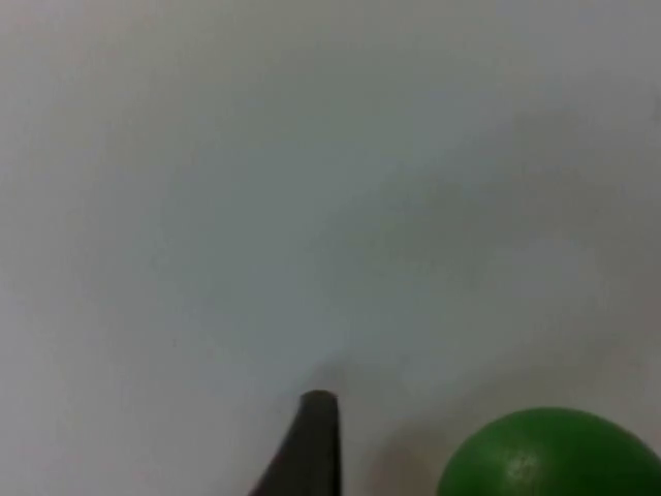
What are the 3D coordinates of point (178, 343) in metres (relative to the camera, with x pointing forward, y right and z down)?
(0.142, -0.034, 0.017)

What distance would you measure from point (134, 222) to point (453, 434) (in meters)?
0.089

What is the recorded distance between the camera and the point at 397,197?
0.155 m

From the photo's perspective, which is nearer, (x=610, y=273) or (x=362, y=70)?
(x=610, y=273)

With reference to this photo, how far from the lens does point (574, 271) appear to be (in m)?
0.148

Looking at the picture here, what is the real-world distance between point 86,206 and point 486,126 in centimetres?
10.2

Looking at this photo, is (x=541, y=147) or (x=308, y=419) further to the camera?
(x=541, y=147)

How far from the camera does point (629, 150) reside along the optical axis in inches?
6.27

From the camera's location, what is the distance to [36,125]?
162 mm

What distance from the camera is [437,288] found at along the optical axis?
146 millimetres

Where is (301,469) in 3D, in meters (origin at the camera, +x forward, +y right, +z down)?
(0.085, -0.004, 0.027)

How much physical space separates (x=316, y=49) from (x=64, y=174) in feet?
0.239

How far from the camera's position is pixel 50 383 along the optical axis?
139 mm

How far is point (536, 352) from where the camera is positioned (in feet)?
0.463

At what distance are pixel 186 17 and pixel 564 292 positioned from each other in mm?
123

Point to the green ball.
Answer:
(551, 454)

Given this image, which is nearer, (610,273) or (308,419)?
(308,419)

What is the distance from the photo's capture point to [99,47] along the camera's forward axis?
0.170 metres
